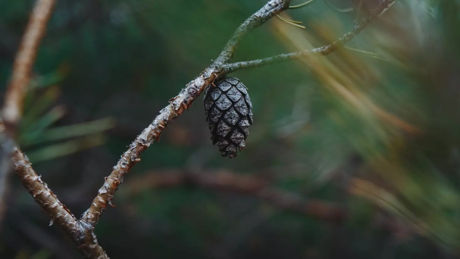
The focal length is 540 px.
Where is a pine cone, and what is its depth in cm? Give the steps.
Position in the image: (228, 115)
Opposite edges: (226, 77), (230, 157)
Apparent span = √((230 - 226)² + (157 - 77)²) = 80 px
Physical span ≈ 4.1 cm
Distance = focal length × physical span / apparent span = 540 × 4.1 / 80 = 27.7 cm
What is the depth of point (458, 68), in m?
0.367
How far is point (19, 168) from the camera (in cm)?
24.0
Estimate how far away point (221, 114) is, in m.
0.275
